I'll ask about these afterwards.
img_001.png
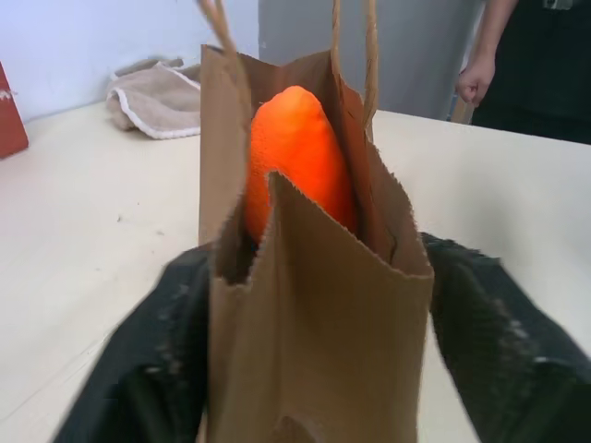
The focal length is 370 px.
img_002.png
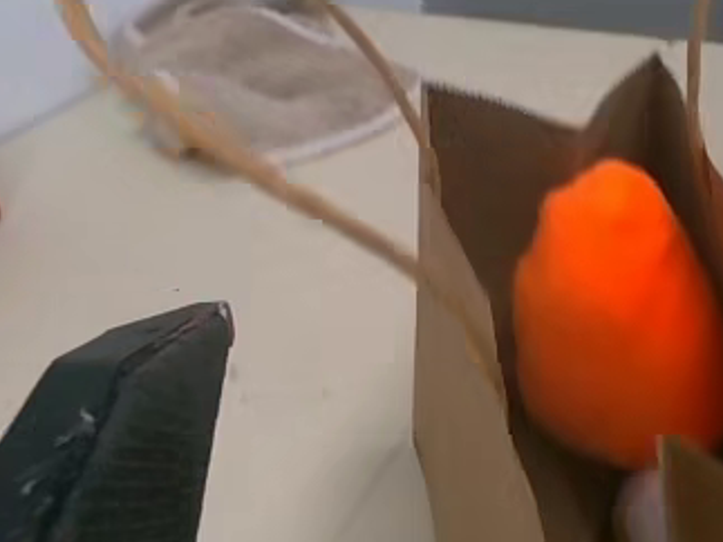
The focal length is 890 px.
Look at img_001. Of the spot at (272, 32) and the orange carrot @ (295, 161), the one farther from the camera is the spot at (272, 32).
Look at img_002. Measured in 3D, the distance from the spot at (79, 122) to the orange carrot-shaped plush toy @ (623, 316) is 54.0 cm.
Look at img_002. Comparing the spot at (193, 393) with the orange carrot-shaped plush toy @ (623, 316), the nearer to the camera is the spot at (193, 393).
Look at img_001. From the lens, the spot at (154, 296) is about 6.7 cm away.
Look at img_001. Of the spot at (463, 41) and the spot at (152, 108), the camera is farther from the spot at (463, 41).
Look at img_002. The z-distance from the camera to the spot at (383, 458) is 34.7 cm.
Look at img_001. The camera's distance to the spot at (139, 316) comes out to 6.3 cm.
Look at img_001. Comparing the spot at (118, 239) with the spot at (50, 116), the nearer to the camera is the spot at (118, 239).
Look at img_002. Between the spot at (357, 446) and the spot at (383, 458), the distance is 1.3 cm.
